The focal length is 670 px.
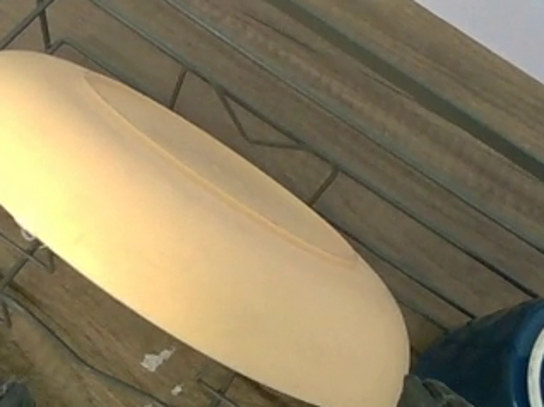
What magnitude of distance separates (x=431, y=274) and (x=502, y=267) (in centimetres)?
4.3

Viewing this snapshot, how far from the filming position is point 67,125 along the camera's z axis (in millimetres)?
176

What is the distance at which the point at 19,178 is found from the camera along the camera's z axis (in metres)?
0.160

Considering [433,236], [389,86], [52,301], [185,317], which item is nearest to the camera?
[185,317]

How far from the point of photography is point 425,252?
14.97 inches

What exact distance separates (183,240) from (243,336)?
28mm

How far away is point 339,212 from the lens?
0.375 metres

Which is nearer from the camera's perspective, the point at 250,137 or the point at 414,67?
the point at 250,137

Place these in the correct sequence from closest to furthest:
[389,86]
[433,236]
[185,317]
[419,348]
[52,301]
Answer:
[185,317] → [52,301] → [419,348] → [433,236] → [389,86]

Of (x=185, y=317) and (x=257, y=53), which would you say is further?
(x=257, y=53)

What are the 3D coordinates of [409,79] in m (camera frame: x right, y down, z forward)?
(0.055, -0.051, 0.275)

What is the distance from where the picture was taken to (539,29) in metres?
0.419

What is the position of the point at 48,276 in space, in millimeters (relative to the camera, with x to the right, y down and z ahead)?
(-110, 36, 321)

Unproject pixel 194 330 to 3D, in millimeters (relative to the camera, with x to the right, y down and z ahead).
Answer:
(-19, 30, 159)

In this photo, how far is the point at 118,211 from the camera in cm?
16.1

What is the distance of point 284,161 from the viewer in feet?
1.242

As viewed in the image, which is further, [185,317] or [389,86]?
[389,86]

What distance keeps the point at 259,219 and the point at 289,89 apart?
21.8 centimetres

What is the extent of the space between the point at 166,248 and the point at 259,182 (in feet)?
0.277

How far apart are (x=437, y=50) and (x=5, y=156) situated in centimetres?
33.4

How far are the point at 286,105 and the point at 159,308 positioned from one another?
0.252 metres

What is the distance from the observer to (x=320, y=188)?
37.4cm

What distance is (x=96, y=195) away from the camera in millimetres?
161
